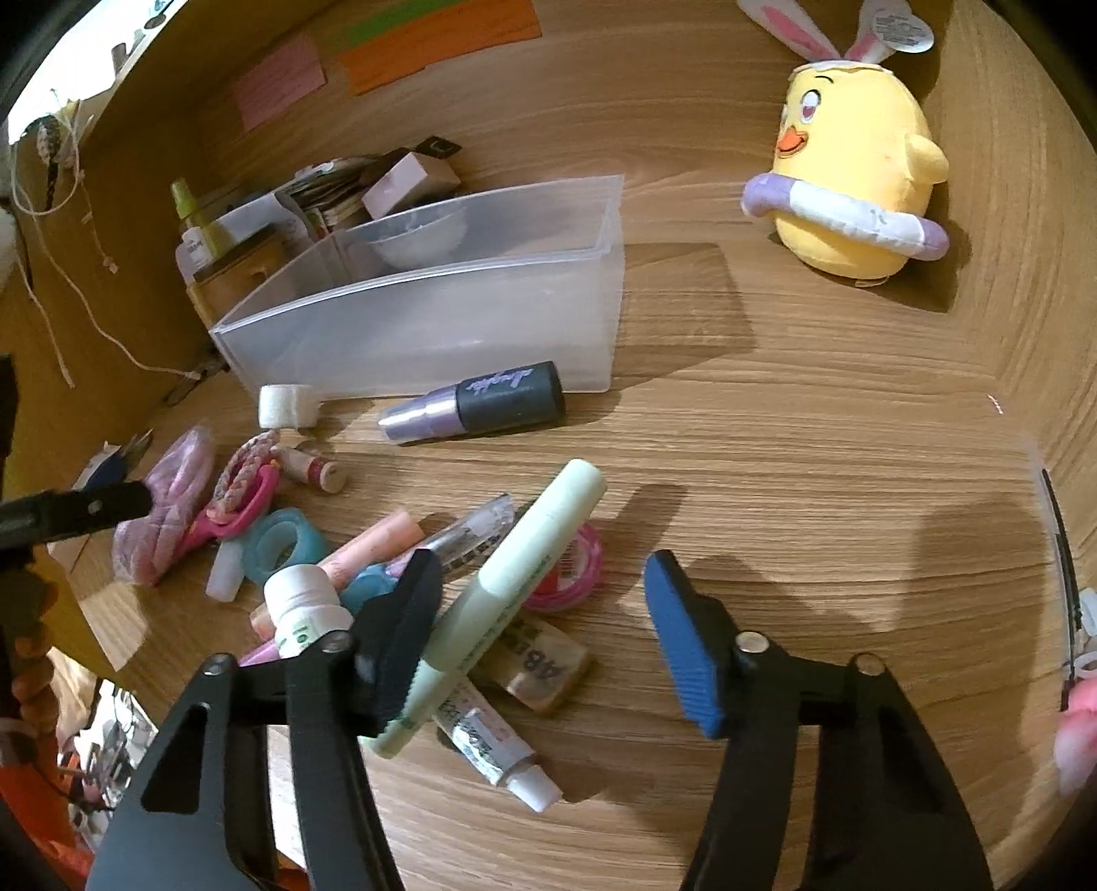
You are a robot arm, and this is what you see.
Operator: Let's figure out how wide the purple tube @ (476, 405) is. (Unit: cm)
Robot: roughly 2.6 cm
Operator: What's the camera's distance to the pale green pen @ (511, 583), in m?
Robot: It's about 0.111 m away.
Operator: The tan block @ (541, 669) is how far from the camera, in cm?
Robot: The tan block @ (541, 669) sits about 10.8 cm away.
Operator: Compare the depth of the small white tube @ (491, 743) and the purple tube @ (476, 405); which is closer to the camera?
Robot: The small white tube is closest.
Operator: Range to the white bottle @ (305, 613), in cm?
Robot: Roughly 10.8 cm from the viewpoint.
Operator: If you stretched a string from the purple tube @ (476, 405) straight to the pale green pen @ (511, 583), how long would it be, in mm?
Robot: roughly 91 mm
